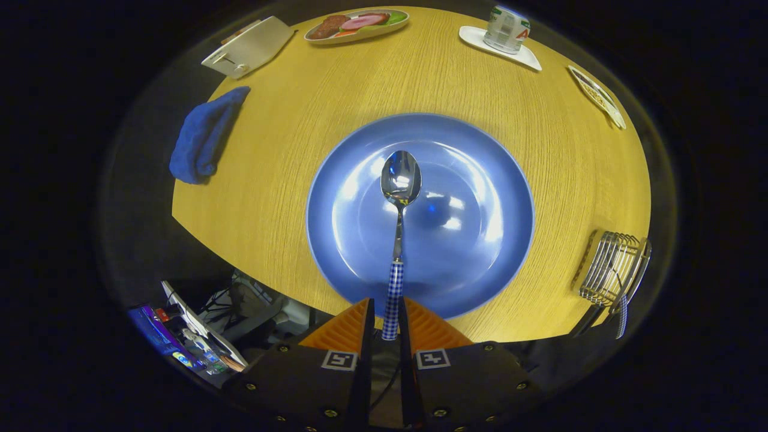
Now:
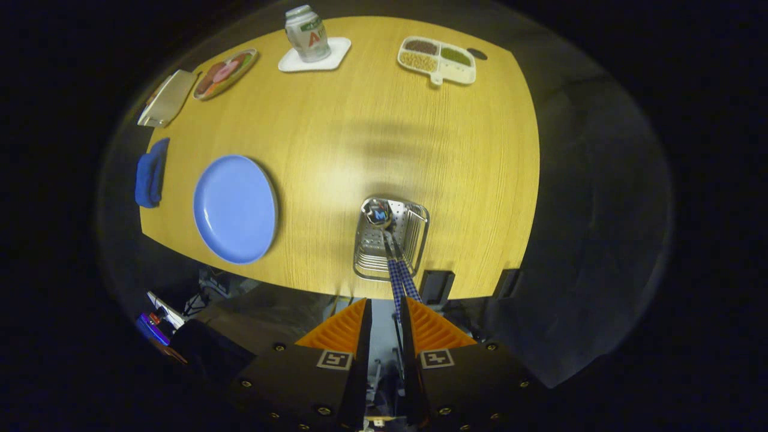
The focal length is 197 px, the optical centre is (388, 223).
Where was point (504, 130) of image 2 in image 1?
[635, 182]
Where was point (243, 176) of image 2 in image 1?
[447, 158]
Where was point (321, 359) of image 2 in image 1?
on the gripper
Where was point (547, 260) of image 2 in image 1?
out of view
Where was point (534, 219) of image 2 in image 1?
out of view
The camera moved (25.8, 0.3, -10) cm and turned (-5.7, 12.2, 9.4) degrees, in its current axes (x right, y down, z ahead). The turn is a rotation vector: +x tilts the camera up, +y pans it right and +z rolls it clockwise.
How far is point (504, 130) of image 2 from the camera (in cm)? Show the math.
In image 1: (635, 182)
Lens distortion: too large to triangulate
Depth ≈ 28.9 cm
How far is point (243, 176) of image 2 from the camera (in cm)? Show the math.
In image 1: (447, 158)
Lens distortion: too large to triangulate
Depth ≈ 26.6 cm
